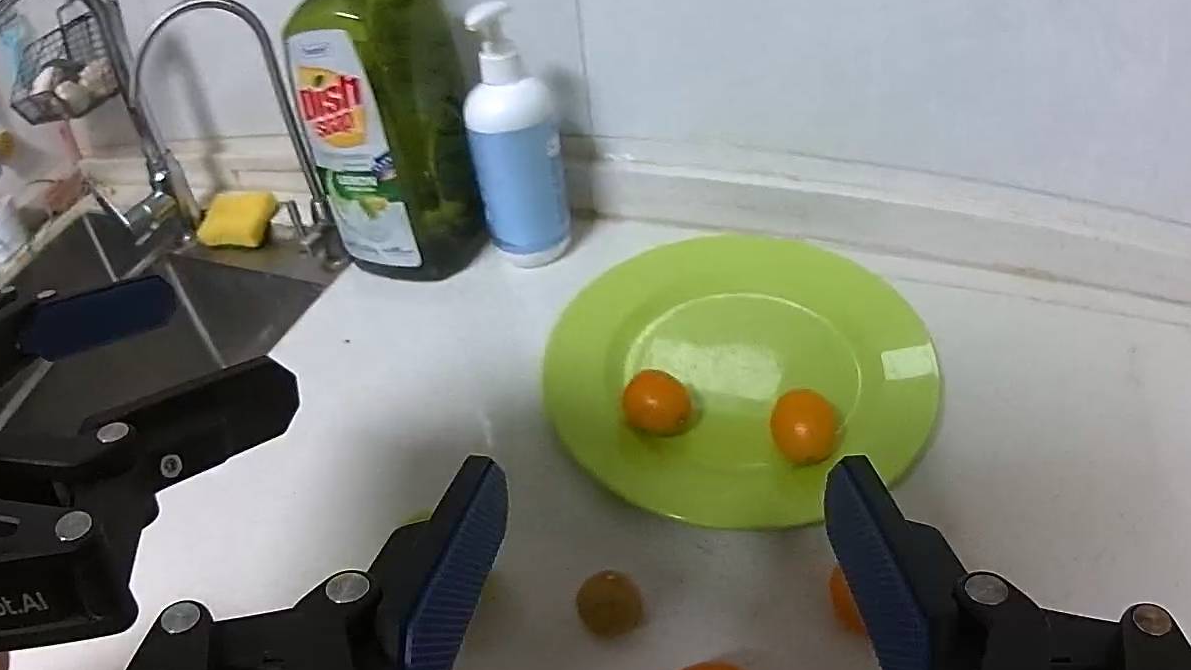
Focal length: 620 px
1. If the robot was trying to centre the yellow sponge, did its aim overshoot to the left?
no
2. Does dragging the yellow sponge leftward take it away from the middle of the image?
yes
3. To get the green dish soap bottle at (x=376, y=73) sharp after focusing on the yellow sponge, would the focus have to move farther out?
no
4. Moving sideways, through which edge could the green dish soap bottle at (x=376, y=73) leave the frame after the shorter trip: left or right?
left
5. With y measured downward from the top of the image, whose center has the lower y number, the green dish soap bottle at (x=376, y=73) or the yellow sponge?
the green dish soap bottle
6. If a scanner read this picture from top to bottom, which of the green dish soap bottle at (x=376, y=73) or the yellow sponge would get scanned last?
the yellow sponge
